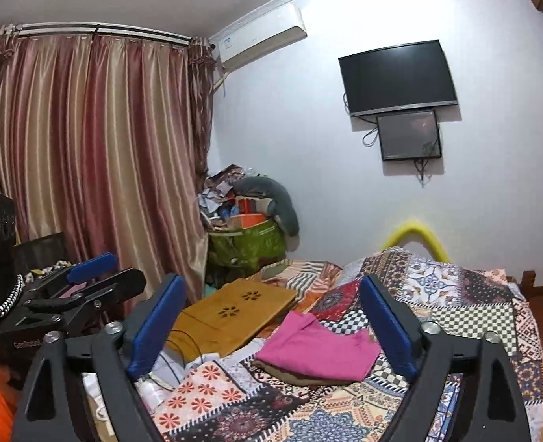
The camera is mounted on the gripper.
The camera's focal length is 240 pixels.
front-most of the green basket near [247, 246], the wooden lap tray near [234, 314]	The wooden lap tray.
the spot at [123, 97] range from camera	1.4 m.
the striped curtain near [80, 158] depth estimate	1.3 m.
